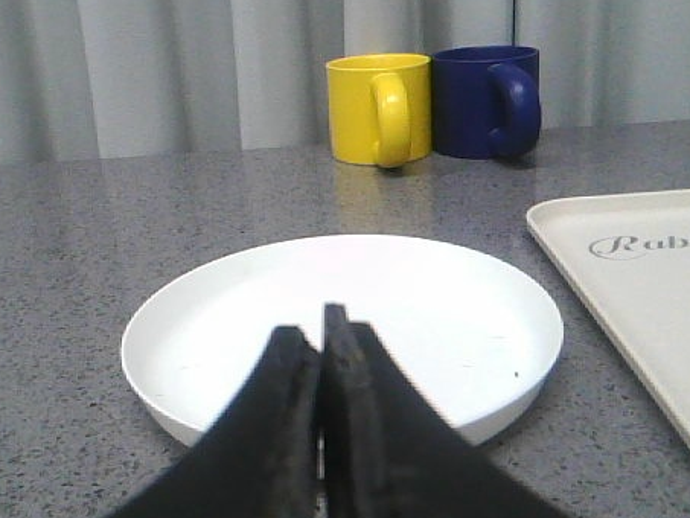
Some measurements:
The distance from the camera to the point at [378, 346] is 4 inches.
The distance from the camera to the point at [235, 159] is 27 inches.
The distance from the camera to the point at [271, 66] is 27 inches.
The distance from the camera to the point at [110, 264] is 18 inches.
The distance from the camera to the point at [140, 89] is 27 inches.
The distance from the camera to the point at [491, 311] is 14 inches.
